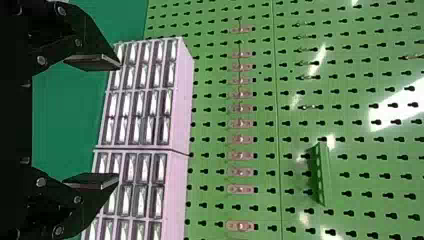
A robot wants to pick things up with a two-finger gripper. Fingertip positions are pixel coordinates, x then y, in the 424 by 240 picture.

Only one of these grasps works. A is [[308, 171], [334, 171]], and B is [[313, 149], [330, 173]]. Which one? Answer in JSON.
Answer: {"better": "A", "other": "slips"}

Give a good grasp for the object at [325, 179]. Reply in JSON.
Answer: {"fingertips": [[311, 178], [332, 169]]}

